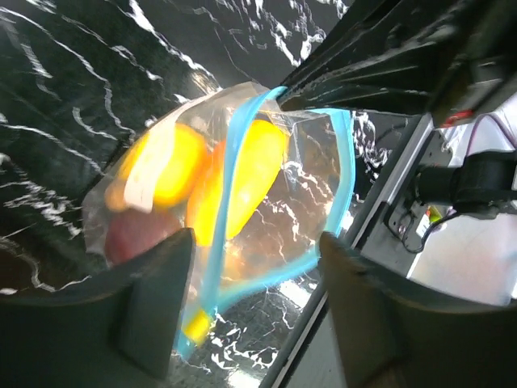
| TCP approach distance the yellow fruit at (261, 157) | 9.7 cm |
